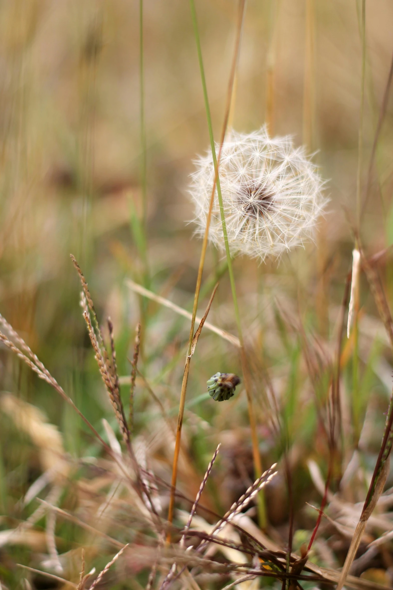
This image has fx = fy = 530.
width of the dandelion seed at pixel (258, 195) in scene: 43 millimetres.
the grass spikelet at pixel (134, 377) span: 30 millimetres.
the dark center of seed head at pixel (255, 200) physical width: 11 millimetres.
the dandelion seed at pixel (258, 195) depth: 168 millimetres.
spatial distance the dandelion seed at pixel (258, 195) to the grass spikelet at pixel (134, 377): 69 millimetres.
